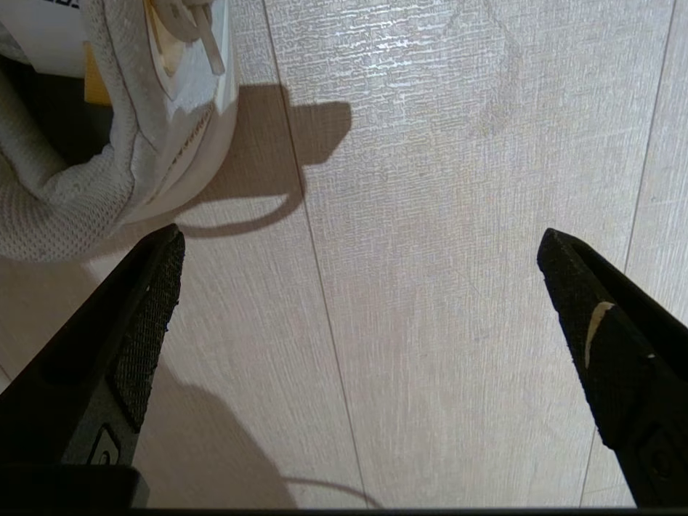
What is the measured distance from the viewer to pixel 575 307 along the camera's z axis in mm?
101

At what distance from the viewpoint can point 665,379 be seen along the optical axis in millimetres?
74

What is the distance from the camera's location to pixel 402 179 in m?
0.255

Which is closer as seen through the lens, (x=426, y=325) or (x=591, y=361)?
(x=591, y=361)

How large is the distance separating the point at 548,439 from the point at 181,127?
37.9 centimetres

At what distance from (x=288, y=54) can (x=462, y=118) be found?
9.4cm

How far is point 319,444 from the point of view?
13.73 inches

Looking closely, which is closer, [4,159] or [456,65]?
[4,159]

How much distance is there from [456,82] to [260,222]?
12.3cm

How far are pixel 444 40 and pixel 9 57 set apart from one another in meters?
0.177

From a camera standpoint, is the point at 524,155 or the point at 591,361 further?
the point at 524,155

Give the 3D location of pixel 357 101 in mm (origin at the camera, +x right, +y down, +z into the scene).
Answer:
(6, -77, 230)

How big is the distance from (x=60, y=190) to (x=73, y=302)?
155 millimetres

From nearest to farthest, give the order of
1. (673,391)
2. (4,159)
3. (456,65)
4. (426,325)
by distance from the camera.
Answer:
(673,391)
(4,159)
(456,65)
(426,325)

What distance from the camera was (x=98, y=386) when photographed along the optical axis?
70 millimetres

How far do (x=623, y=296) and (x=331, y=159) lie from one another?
17.3 cm

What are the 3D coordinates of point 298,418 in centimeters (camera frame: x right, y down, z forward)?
(-3.3, 11.5, 33.2)

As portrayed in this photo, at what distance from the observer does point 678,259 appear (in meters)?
0.314

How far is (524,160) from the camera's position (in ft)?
0.858

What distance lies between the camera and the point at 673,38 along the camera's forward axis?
241 mm

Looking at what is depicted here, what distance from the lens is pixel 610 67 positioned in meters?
0.243

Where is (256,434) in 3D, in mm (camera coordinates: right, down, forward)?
(-64, 128, 334)

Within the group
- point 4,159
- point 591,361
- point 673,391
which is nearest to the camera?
point 673,391
